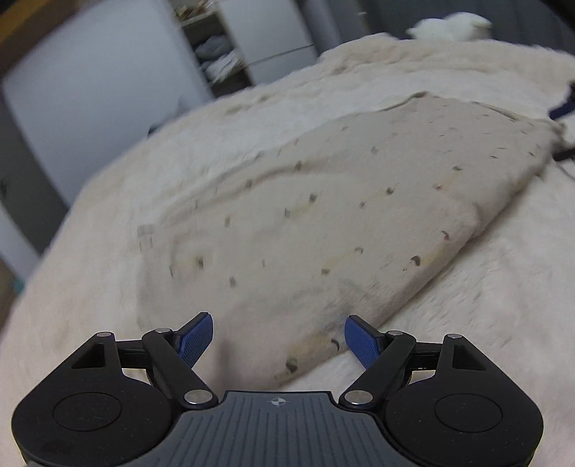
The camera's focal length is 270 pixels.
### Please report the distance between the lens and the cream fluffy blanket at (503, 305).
0.11m

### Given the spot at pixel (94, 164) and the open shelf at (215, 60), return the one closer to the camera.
the open shelf at (215, 60)

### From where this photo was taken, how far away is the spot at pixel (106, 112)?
1.78m

